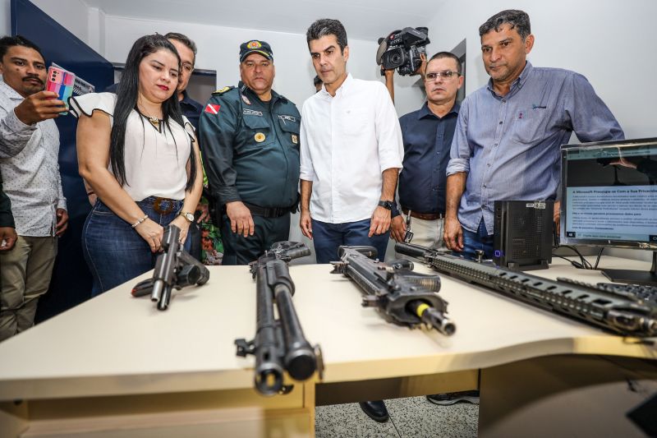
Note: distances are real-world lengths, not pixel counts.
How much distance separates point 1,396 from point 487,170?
6.60ft

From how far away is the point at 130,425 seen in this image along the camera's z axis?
2.03ft

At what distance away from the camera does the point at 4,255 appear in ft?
6.19

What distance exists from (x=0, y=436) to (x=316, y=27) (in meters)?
2.11

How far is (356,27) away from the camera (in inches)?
153

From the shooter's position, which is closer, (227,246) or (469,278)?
(469,278)

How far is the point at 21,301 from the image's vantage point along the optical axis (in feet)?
6.77

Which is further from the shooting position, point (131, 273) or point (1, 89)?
point (1, 89)

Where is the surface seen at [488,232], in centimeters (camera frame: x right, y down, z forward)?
(89, 8, 181)

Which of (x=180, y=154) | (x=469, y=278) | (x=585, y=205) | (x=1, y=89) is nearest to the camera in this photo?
(x=469, y=278)

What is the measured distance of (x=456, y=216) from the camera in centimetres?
198

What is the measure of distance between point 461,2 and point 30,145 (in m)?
3.80

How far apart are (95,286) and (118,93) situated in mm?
879

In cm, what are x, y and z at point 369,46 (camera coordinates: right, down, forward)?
(54, -225, 421)

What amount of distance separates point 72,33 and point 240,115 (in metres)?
2.56

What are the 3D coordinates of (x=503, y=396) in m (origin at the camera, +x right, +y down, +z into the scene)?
(0.61, 0.62, 1.13)

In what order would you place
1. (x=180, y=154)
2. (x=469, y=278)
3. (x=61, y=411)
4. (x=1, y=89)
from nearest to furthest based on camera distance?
(x=61, y=411) < (x=469, y=278) < (x=180, y=154) < (x=1, y=89)

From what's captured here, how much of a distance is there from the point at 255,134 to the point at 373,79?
104 inches

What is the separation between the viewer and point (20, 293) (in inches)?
80.4

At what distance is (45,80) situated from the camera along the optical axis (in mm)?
2279

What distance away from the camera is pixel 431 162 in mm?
2439

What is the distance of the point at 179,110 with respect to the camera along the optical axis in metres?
1.66

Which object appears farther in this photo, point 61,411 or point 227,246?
point 227,246
